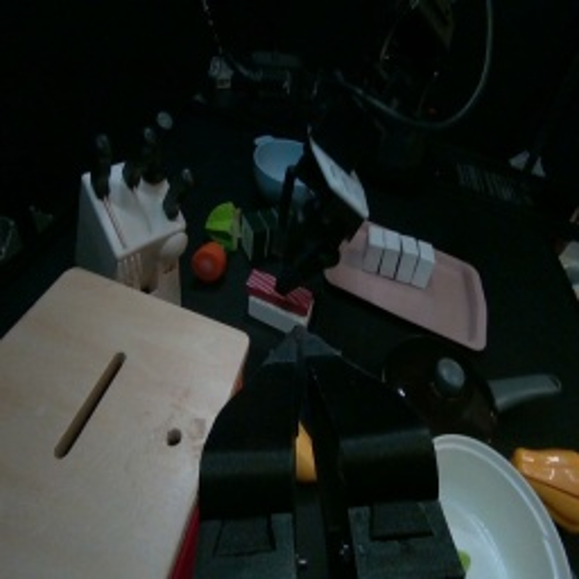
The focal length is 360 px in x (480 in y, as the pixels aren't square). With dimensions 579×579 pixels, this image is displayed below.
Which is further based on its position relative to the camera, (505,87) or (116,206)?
(505,87)

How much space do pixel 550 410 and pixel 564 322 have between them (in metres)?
0.152

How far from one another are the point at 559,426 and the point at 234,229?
427 mm

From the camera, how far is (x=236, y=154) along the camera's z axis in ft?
2.094

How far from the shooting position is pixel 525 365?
1.465 ft

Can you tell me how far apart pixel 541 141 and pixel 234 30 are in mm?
715

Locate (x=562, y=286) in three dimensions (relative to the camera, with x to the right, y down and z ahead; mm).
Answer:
(432, -7, 559)

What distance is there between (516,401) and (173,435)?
350mm

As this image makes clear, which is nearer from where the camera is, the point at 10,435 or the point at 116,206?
the point at 10,435

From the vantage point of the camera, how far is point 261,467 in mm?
71

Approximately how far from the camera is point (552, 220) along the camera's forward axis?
0.681m

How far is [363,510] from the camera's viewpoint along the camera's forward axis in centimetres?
7.0

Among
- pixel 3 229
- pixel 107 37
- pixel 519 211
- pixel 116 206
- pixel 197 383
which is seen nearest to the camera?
pixel 197 383

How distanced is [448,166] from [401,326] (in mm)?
424

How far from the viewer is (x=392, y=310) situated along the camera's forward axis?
0.456 m

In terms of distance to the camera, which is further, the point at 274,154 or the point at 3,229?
the point at 274,154

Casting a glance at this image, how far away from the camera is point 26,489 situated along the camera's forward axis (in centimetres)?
17.5

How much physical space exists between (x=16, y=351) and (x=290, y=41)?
2.529ft

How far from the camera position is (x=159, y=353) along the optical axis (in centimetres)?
23.3

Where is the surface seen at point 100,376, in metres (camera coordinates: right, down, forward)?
(-0.117, 0.039, 0.217)

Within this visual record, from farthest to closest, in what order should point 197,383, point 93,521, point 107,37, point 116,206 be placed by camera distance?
point 107,37, point 116,206, point 197,383, point 93,521

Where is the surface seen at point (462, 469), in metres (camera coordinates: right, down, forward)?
(0.153, 0.118, 0.312)

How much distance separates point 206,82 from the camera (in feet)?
2.617
